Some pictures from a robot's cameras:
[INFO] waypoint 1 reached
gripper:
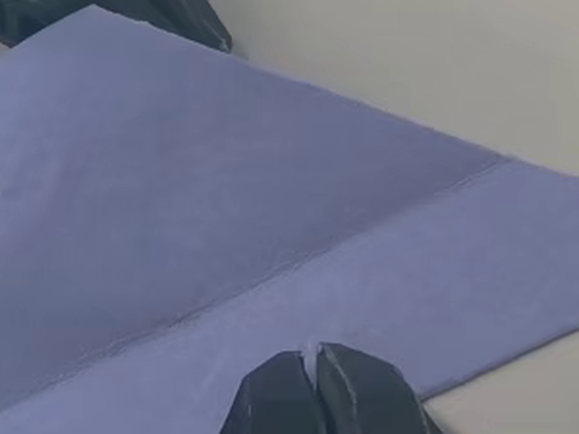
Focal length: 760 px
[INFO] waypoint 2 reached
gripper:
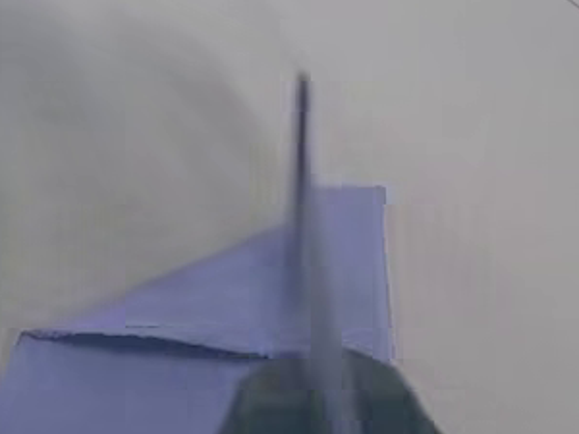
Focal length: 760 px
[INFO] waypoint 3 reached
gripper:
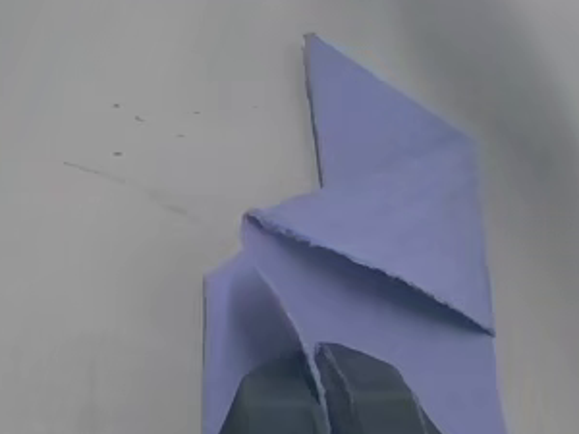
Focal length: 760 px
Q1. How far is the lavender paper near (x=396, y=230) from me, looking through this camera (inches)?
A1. Around 5.2 inches.

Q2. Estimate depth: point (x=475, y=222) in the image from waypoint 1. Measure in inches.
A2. Somewhere near 4.2 inches.

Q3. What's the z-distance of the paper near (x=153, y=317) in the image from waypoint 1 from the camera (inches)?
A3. Its depth is about 4.5 inches.

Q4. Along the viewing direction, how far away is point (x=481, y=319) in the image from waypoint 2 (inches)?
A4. I'd estimate 6.6 inches.

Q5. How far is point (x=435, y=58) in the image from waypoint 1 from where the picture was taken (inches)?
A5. 5.2 inches from the camera.

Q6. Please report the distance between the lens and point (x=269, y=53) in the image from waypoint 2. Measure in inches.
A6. 10.1 inches, roughly.

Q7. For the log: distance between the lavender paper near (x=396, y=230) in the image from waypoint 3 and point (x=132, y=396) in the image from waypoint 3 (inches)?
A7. About 2.2 inches, straight-line.

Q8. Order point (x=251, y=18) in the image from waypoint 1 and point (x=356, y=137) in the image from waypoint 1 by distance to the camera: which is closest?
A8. That's point (x=356, y=137) in the image from waypoint 1.

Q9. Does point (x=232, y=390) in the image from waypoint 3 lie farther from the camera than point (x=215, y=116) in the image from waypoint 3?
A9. no

